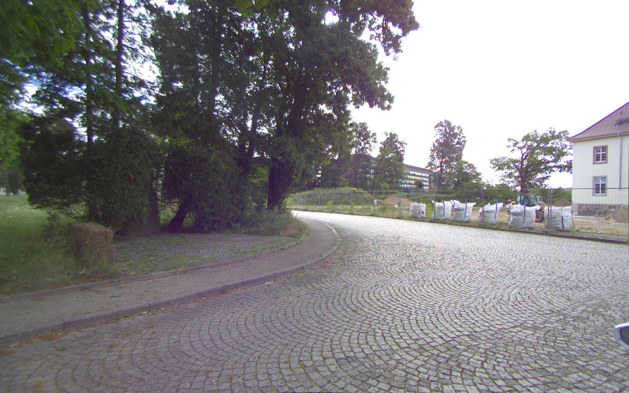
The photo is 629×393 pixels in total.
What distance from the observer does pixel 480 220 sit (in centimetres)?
1821

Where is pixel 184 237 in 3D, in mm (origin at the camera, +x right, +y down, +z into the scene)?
(-4157, 1165, 10141)

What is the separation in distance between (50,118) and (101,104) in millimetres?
2939

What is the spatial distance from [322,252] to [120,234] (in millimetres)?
6504

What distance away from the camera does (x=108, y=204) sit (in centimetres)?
901

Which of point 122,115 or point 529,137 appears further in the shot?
point 529,137

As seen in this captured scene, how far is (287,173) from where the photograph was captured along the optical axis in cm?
1932

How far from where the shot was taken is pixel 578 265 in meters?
7.45

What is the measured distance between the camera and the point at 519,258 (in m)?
8.27

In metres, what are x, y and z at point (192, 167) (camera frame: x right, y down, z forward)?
(-4.47, -1.08, 11.56)

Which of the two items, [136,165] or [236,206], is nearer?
[136,165]

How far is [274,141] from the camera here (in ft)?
49.2

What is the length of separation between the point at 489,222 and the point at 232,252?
15516 millimetres

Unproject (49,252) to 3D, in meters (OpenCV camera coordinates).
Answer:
(-5.10, 0.98, 6.16)

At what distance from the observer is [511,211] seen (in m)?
17.0

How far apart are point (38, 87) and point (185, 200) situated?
5.77 meters

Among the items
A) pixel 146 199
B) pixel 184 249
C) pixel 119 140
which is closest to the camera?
pixel 184 249

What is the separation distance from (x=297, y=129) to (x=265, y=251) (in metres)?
11.3

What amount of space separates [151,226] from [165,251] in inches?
184

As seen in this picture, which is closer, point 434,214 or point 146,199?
point 146,199

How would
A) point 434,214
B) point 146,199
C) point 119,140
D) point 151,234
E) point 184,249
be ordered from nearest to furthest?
point 184,249, point 119,140, point 151,234, point 146,199, point 434,214

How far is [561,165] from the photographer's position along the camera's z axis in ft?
225

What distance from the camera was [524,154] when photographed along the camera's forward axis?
73421mm
